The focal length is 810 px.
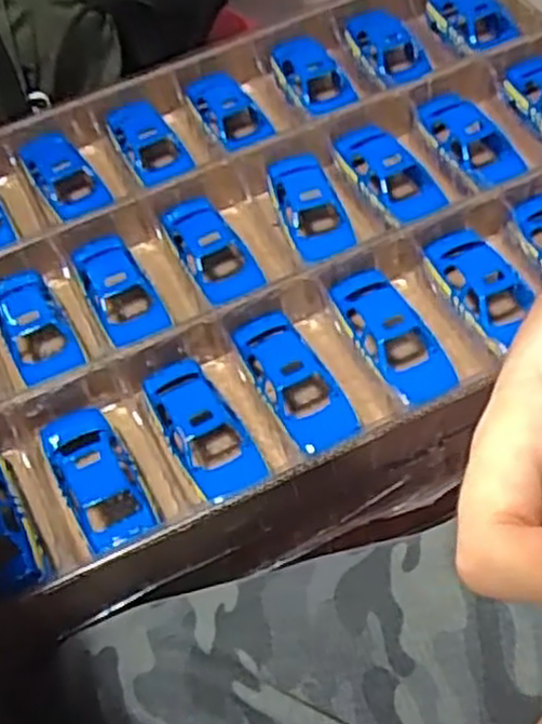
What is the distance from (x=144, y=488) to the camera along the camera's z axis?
55.7 cm

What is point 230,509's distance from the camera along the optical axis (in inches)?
20.28

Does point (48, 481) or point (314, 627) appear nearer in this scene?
point (314, 627)

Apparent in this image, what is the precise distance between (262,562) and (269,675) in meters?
0.140

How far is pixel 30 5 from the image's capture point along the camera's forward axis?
2.686 feet

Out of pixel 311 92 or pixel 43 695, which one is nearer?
pixel 43 695

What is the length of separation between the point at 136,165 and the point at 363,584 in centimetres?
45.9

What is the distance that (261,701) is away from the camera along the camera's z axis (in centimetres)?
44.7

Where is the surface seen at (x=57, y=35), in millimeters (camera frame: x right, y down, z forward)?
(-195, -294, 847)

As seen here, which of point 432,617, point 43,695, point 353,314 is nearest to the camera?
point 432,617

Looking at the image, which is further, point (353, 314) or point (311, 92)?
point (311, 92)

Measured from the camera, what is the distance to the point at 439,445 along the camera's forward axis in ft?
1.890

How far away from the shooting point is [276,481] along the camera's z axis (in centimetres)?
51.9

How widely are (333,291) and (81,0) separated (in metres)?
0.411

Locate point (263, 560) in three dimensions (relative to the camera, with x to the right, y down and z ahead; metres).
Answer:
(-0.005, 0.147, 0.581)

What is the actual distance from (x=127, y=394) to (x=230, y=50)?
0.368 m

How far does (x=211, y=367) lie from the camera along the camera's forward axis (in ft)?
2.092

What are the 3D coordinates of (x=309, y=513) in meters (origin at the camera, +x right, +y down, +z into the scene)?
(0.027, 0.108, 0.560)

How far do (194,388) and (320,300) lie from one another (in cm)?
13.7

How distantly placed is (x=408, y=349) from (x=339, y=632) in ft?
0.816

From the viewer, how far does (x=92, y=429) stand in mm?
591

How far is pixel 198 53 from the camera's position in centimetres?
80.5

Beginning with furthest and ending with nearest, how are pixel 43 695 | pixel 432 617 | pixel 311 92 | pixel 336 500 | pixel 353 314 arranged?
1. pixel 311 92
2. pixel 353 314
3. pixel 336 500
4. pixel 43 695
5. pixel 432 617
